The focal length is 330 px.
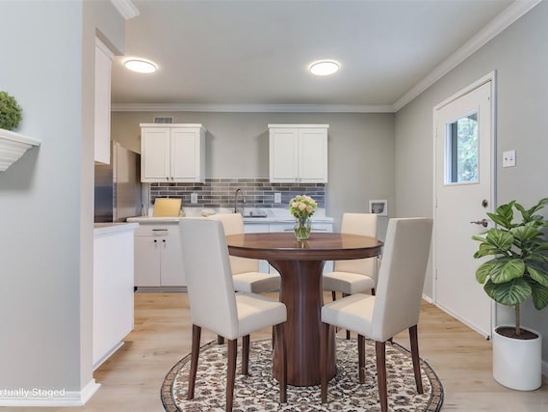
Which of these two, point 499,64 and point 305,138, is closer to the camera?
point 499,64

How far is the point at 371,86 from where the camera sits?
3.84 m

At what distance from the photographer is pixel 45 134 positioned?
1836 mm

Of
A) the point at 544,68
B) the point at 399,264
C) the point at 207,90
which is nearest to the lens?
the point at 399,264

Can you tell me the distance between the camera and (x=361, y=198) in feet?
15.6

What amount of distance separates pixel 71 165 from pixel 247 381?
1.60 m

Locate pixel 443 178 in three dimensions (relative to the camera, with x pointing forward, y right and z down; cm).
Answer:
(330, 170, -28)

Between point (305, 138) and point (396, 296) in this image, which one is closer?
point (396, 296)

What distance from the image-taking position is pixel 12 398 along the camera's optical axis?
1847 mm

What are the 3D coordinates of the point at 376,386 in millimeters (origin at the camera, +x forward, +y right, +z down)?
(1955, 605, 1065)

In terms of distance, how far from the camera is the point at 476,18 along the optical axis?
7.87 ft

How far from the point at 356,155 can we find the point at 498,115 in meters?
2.32

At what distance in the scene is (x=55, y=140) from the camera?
184 cm

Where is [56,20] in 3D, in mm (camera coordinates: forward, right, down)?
(1836, -1167, -994)

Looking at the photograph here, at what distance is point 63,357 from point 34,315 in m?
0.27

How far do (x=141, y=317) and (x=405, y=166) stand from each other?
11.7ft

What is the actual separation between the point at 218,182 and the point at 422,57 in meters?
2.94

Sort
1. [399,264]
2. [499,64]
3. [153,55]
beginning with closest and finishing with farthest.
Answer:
[399,264] < [499,64] < [153,55]

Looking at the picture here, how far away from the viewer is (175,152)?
438 centimetres

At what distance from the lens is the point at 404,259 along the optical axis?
65.1 inches

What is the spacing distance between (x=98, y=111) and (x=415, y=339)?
2.38 meters

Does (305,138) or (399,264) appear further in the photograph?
(305,138)

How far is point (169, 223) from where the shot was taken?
4077 mm
